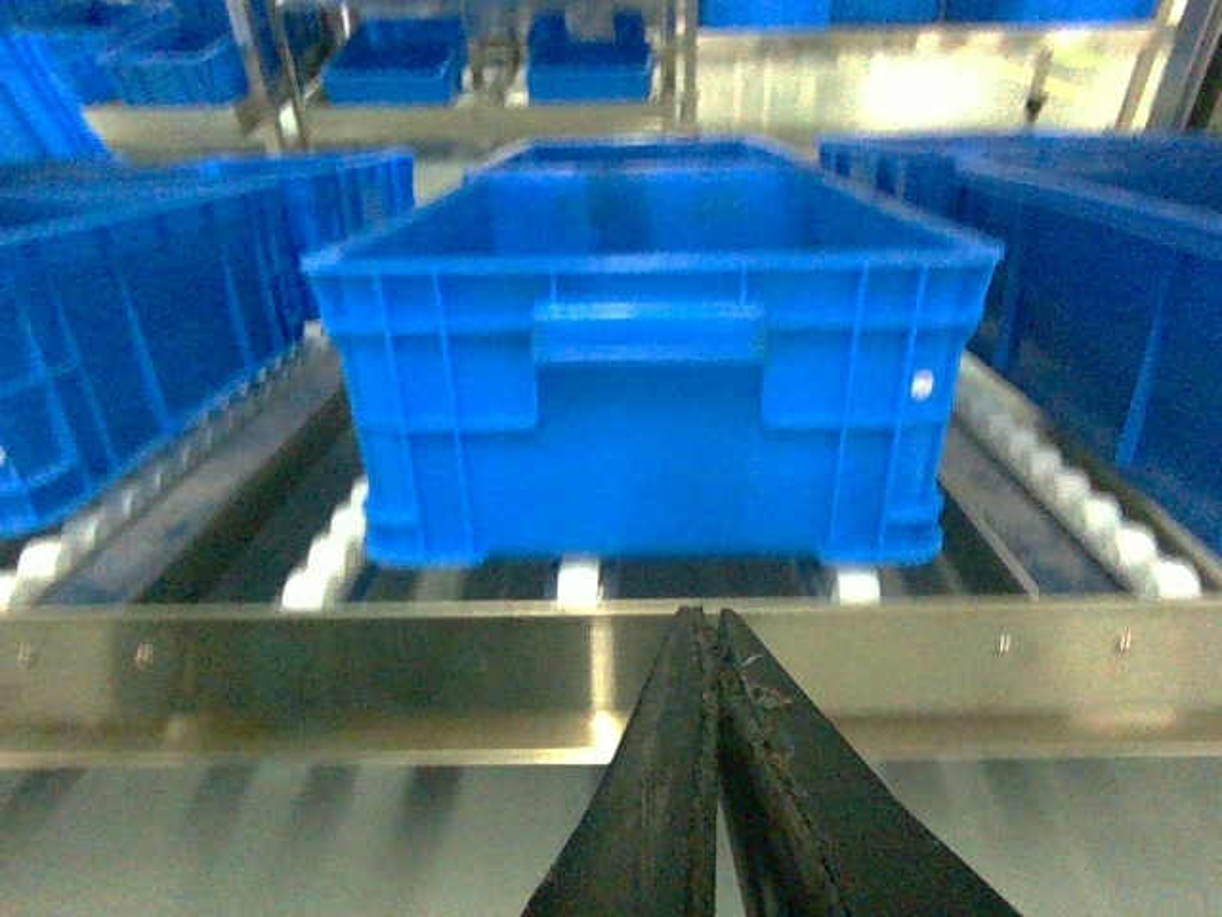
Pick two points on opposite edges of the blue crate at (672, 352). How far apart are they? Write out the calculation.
True span ≈ 28.8 cm
Endpoints: (341, 354), (959, 351)
Span in the image = √((959 - 341)² + (354 - 351)²) = 618 px
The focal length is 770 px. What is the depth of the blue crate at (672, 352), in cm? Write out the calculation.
Depth = focal length · true span / span in the image = 770 · 28.8 / 618 = 35.9 cm
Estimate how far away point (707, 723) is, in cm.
7.6
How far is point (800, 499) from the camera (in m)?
0.389
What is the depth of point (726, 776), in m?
0.079
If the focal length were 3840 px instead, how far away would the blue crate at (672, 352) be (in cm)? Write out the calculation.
Depth = focal length · true span / span in the image = 3840 · 28.8 / 618 = 179.0 cm
